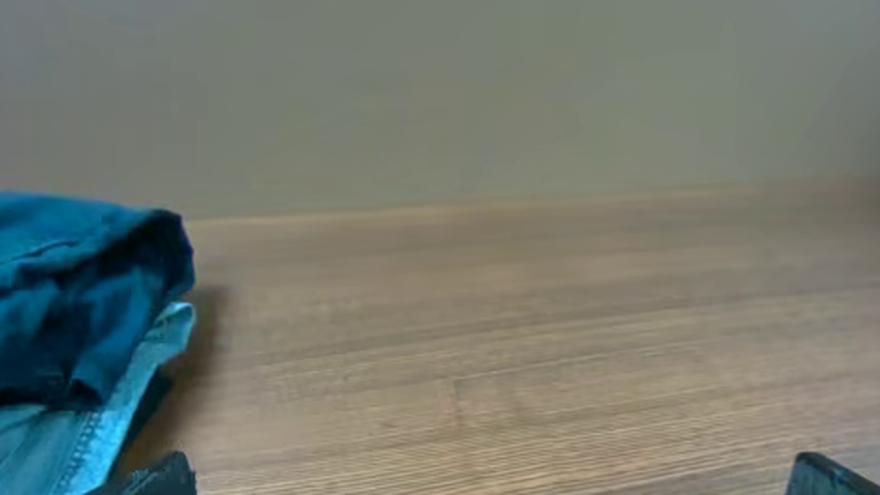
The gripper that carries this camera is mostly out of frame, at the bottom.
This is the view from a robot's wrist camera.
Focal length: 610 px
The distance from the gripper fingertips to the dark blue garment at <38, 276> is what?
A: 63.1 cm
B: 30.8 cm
B

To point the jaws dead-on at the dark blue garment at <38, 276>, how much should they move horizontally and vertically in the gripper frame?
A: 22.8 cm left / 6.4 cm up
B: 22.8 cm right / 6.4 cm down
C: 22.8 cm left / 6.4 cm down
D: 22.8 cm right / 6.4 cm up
C

